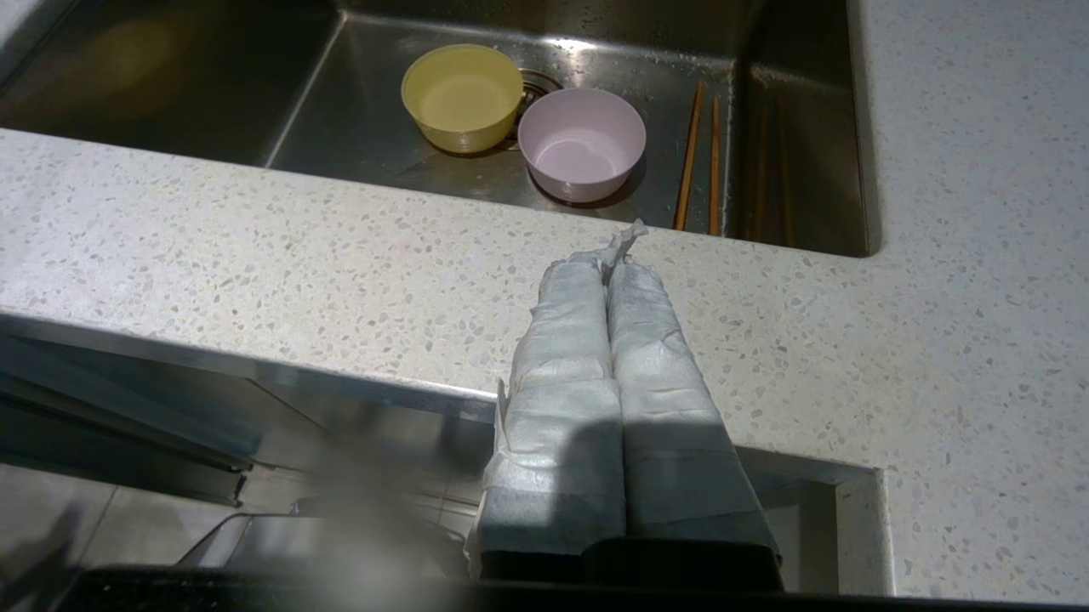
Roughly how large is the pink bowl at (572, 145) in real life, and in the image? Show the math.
True size ≈ 12.1 cm
Endpoints: (520, 145), (645, 145)
Apparent size = 645 − 520 = 125 px
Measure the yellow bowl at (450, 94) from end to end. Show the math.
True size ≈ 11.6 cm
Endpoints: (403, 82), (516, 111)
Apparent size = √((516 − 403)² + (111 − 82)²) = 117 px
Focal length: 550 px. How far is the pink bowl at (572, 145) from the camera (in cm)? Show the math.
Distance from the camera = focal length × true size / apparent size = 550 × 12.1 / 125 = 53.2 cm
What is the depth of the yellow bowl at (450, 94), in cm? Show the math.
Distance from the camera = focal length × true size / apparent size = 550 × 11.6 / 117 = 54.5 cm
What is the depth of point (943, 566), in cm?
19.9
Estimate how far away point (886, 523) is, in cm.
20.7
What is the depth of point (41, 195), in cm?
27.8
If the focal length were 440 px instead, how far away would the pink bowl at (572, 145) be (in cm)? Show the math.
Distance from the camera = focal length × true size / apparent size = 440 × 12.1 / 125 = 42.6 cm
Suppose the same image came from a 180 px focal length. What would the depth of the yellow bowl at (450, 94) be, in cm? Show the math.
Distance from the camera = focal length × true size / apparent size = 180 × 11.6 / 117 = 17.8 cm
